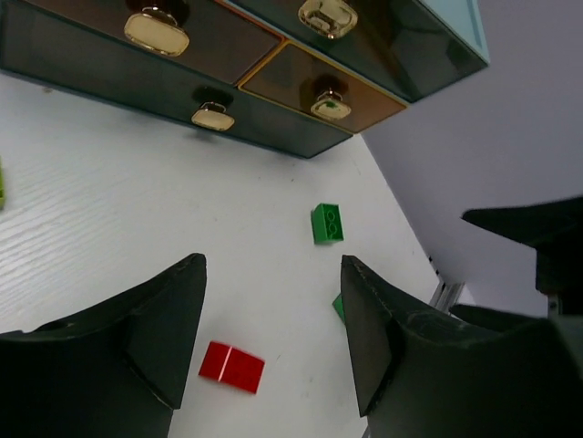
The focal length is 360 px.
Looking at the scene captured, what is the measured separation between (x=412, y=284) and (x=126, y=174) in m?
0.453

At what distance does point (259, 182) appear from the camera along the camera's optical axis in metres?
0.419

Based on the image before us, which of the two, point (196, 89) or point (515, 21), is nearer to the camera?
point (196, 89)

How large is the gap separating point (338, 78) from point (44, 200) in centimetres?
26.1

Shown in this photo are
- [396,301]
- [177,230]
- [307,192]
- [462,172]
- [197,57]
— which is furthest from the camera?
[462,172]

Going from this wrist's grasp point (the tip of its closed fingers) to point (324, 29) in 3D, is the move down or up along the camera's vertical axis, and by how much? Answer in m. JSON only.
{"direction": "up", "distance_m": 0.147}

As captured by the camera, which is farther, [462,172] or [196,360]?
[462,172]

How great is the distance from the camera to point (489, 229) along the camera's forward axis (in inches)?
12.05

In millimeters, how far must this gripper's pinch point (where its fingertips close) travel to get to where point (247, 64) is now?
201

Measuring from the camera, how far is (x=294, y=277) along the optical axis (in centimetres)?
41.9

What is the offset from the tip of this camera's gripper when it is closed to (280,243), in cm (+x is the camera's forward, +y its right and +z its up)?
(26.7, 0.0, -0.7)

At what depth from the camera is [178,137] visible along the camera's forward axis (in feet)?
1.194

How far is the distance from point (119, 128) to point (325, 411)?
366 millimetres

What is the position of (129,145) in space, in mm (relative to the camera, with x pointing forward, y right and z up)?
(328, -143, 71)

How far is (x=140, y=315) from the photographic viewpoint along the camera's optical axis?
85 millimetres

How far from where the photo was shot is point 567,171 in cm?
49.4

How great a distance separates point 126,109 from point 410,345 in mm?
344

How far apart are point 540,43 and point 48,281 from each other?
1.944 feet

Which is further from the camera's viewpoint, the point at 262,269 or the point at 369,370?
the point at 262,269

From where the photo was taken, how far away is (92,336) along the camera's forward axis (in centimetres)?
6.6

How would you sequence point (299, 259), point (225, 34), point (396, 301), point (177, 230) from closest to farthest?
point (396, 301) → point (225, 34) → point (177, 230) → point (299, 259)

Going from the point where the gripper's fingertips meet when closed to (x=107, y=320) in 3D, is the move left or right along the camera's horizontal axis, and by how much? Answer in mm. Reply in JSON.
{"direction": "left", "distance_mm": 34}

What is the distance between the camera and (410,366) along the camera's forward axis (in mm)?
67

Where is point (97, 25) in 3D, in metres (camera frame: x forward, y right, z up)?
(0.238, -0.126, 0.133)

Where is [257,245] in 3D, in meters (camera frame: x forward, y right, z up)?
(0.395, -0.030, -0.025)

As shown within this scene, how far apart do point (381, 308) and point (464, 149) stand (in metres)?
0.552

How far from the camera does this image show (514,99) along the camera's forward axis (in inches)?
19.22
